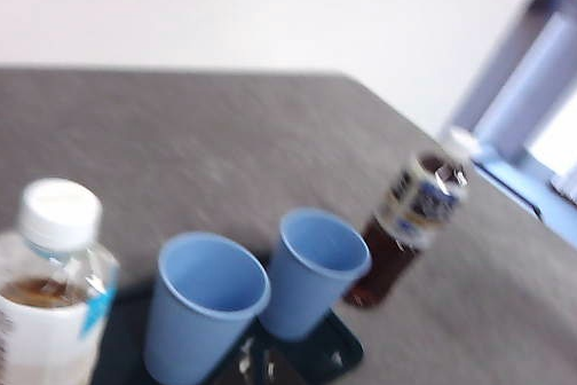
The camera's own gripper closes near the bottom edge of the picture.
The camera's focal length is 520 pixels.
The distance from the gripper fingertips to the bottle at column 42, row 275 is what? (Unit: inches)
6.1 in
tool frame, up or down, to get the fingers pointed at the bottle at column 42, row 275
down
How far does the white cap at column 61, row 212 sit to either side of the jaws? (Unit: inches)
left: 3.4 in
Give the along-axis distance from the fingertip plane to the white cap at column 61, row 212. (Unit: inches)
4.4 in
